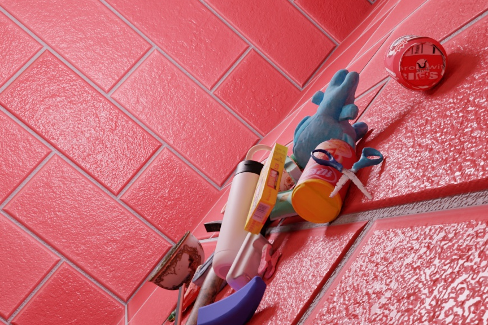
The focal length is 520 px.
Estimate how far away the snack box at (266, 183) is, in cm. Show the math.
Edge pixels: (281, 144), (253, 233)
Physical size across the line of sight ~ 15.1 cm
Size in the image = sqrt((281 - 253)**2 + (233 - 144)**2) = 93 px
Distance = focal length * physical size / size in the image = 520 * 15.1 / 93 = 84.4 cm
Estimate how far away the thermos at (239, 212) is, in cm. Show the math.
Edge pixels: (251, 160), (222, 278)
Physical size across the line of sight ~ 21.3 cm
Size in the image = sqrt((251 - 222)**2 + (278 - 160)**2) = 122 px
Distance = focal length * physical size / size in the image = 520 * 21.3 / 122 = 90.8 cm
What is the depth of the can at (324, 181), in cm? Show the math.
Edge pixels: (339, 139), (309, 222)
Physical size across the line of sight ~ 12.1 cm
Size in the image = sqrt((339 - 309)**2 + (222 - 139)**2) = 88 px
Distance = focal length * physical size / size in the image = 520 * 12.1 / 88 = 71.5 cm
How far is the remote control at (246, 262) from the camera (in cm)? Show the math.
Edge pixels: (263, 236), (235, 291)
Physical size across the line of sight ~ 9.2 cm
Size in the image = sqrt((263 - 235)**2 + (291 - 236)**2) = 62 px
Distance = focal length * physical size / size in the image = 520 * 9.2 / 62 = 77.2 cm
